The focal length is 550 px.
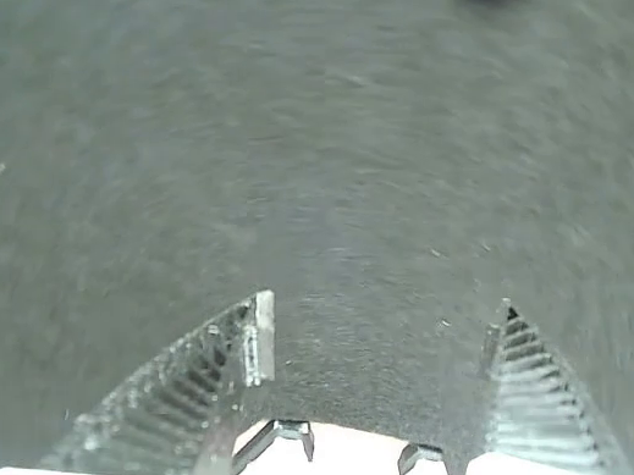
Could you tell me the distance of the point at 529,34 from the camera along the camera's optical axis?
155mm

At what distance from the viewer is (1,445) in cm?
20.3

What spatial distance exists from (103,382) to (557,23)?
183 millimetres

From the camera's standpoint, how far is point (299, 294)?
0.183 metres

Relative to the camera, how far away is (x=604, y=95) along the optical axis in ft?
0.527

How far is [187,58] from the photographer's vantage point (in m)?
0.157

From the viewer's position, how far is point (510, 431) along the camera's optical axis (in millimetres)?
93

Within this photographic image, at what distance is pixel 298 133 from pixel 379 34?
0.036m

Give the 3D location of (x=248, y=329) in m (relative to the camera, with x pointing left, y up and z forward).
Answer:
(0.014, -0.019, 0.117)

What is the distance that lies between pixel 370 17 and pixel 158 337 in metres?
0.122

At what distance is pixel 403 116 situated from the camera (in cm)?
16.3

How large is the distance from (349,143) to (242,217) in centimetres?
4.1

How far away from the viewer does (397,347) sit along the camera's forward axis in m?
0.189

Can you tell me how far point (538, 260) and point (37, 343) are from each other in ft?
0.553

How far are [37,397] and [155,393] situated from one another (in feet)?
0.416

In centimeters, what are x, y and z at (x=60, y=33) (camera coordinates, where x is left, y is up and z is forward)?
(7.2, 5.7, 15.6)

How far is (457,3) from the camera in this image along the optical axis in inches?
6.00

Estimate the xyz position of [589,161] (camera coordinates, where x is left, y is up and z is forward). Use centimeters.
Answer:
(-8.2, 2.3, 16.7)
